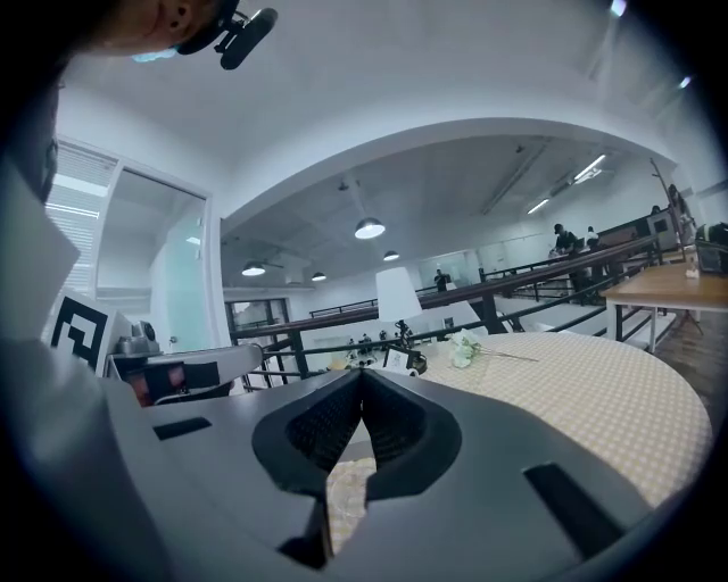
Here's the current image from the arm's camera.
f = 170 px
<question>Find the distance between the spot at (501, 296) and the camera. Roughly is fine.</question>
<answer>4.0 metres</answer>
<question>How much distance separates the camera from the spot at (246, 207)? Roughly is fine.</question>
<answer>1.3 metres</answer>
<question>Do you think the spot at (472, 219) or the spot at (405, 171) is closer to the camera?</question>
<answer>the spot at (405, 171)</answer>
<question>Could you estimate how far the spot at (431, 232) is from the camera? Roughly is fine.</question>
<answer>5.0 metres</answer>
